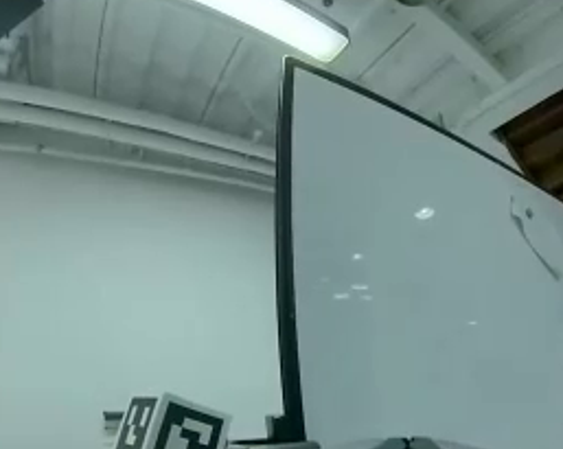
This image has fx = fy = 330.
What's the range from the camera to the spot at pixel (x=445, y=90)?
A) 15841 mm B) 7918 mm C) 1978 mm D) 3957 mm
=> C) 1978 mm
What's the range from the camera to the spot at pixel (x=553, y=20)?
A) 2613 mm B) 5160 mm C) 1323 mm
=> C) 1323 mm
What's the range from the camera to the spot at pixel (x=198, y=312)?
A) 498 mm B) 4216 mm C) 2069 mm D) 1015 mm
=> C) 2069 mm
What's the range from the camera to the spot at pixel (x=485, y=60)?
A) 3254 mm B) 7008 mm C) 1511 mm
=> C) 1511 mm
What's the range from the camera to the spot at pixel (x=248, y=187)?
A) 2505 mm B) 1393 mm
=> A) 2505 mm
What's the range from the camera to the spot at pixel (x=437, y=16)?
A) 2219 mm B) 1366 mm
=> B) 1366 mm
